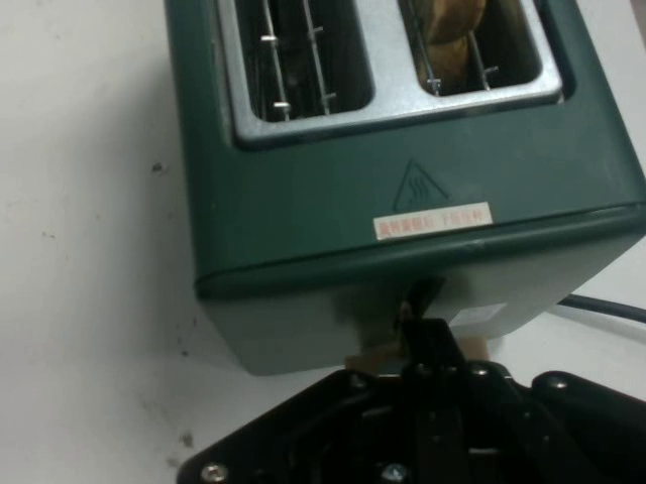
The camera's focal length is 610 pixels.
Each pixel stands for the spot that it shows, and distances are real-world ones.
- the point at (x=604, y=340) / the point at (x=554, y=101) distance: 17.9 cm
- distance from camera to the point at (x=604, y=340): 30.7 cm
- the point at (x=35, y=364) depth (from camera): 30.2 cm
- depth to the point at (x=152, y=417): 29.3 cm
- farther one between the point at (x=164, y=173) and the point at (x=449, y=177): the point at (x=164, y=173)
- lens-to-point at (x=554, y=101) distance: 17.1 cm
- the point at (x=300, y=364) distance from viewpoint: 27.2 cm
